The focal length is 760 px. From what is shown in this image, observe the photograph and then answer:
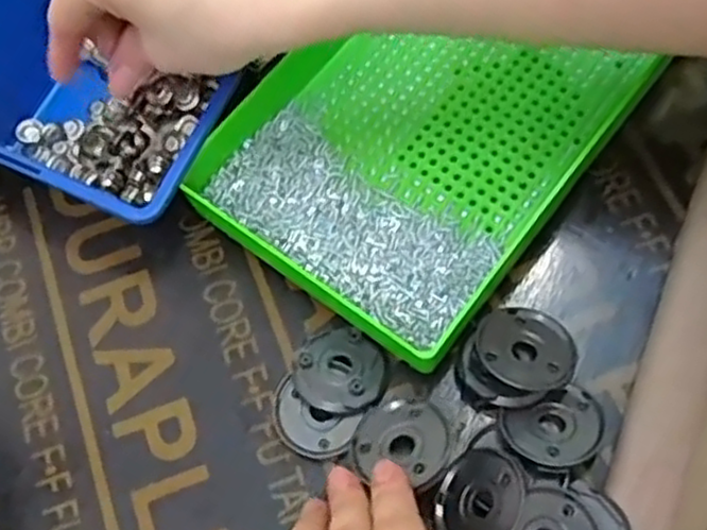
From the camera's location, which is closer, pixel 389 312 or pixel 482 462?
pixel 482 462

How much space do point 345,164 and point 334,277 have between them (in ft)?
0.201

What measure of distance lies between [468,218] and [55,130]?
0.742 feet

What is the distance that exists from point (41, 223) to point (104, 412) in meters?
0.109

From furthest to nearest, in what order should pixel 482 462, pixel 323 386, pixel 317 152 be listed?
pixel 317 152 → pixel 323 386 → pixel 482 462

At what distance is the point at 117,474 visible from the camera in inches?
13.31

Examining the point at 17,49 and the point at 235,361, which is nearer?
the point at 235,361

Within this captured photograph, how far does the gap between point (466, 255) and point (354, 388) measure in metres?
0.079

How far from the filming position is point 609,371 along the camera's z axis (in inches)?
13.24

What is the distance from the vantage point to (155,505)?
1.084 ft

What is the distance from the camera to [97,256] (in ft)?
1.261

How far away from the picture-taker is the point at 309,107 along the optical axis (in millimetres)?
390

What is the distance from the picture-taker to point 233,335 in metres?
0.360

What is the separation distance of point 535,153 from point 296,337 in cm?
14.4

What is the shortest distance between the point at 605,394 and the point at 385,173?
0.143 m

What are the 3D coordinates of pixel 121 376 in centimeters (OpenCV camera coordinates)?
(-11.0, 5.3, 35.8)

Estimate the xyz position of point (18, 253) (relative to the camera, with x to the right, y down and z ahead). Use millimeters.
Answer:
(-170, -6, 386)

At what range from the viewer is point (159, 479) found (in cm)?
33.5

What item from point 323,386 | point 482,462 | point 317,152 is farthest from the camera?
point 317,152

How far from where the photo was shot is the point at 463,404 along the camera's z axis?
13.39 inches

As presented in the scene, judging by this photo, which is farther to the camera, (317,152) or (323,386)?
(317,152)

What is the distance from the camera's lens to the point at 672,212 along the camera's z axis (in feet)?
1.204

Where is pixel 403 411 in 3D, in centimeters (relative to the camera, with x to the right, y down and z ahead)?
(2.1, 6.2, 31.8)
